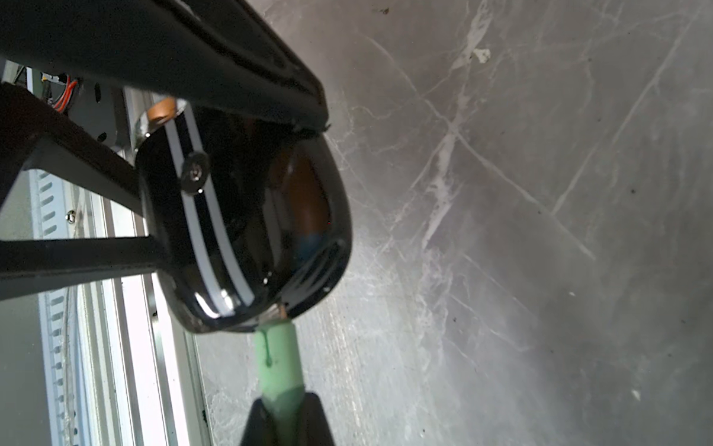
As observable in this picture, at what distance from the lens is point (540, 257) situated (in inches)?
7.06

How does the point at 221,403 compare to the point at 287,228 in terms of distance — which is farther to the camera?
the point at 221,403

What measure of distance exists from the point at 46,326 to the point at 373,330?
26.5cm

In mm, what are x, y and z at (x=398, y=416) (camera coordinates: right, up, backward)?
(17, -81, -195)

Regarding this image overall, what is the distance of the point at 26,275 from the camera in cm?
8.5

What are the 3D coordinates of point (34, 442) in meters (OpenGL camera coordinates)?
(-0.248, -0.158, -0.281)

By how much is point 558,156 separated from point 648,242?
4.1cm

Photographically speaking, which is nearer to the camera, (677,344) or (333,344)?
(677,344)

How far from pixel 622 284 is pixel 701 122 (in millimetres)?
61

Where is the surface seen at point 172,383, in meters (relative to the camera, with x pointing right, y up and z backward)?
(-0.116, -0.093, -0.241)

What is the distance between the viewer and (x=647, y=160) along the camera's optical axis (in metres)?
0.169

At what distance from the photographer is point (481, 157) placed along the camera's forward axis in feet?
0.614

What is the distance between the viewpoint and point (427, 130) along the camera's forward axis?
19.5 cm

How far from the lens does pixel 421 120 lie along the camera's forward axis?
19.6 cm

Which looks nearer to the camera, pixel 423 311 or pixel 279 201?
pixel 279 201

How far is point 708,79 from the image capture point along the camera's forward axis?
165mm

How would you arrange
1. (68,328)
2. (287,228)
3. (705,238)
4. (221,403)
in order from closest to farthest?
(287,228)
(705,238)
(221,403)
(68,328)

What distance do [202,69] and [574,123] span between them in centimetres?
16.0

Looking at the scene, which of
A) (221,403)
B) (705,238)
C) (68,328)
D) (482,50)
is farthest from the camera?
(68,328)

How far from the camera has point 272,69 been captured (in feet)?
0.275

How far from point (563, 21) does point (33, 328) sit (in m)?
0.398

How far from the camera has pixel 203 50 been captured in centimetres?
6.2
